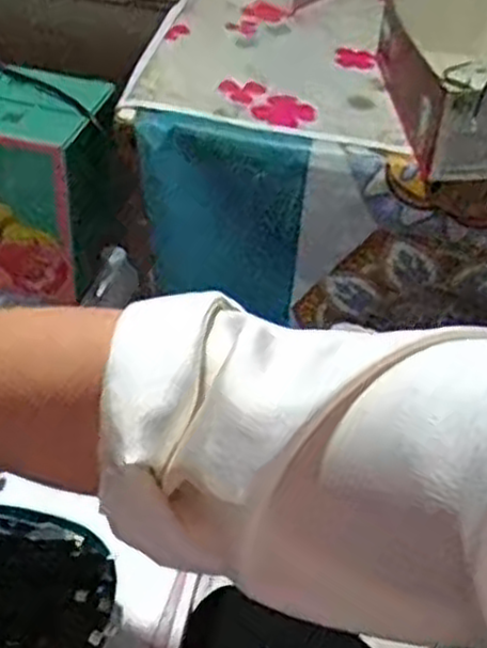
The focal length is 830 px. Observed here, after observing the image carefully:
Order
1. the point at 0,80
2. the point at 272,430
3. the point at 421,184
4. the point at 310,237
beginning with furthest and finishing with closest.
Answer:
the point at 0,80
the point at 310,237
the point at 421,184
the point at 272,430

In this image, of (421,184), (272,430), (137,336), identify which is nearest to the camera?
(272,430)

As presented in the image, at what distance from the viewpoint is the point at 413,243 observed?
0.868 meters

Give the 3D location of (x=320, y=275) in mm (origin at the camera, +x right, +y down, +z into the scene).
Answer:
(86, -53, 926)

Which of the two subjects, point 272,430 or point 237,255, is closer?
point 272,430

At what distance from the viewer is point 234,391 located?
0.296m

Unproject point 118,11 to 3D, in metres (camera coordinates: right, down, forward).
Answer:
(-0.159, -0.394, 1.051)

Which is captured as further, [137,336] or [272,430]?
[137,336]

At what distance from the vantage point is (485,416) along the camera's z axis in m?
0.254

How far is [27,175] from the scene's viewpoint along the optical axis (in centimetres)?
94.7

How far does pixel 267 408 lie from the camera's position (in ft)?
0.947

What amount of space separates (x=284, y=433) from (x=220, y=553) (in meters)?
0.065

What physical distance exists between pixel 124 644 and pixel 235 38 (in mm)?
727

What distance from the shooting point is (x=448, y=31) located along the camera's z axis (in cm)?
94.6

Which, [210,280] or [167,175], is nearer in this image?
[167,175]

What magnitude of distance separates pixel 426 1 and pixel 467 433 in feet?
2.557

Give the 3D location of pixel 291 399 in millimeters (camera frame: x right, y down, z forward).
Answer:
(17, 27, 289)

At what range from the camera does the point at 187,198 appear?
2.897ft

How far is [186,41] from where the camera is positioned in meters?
0.935

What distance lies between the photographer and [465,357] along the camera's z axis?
28.1 cm

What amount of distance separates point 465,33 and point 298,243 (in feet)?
0.991

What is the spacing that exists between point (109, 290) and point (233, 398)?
34.43 inches

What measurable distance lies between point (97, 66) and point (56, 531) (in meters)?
0.814
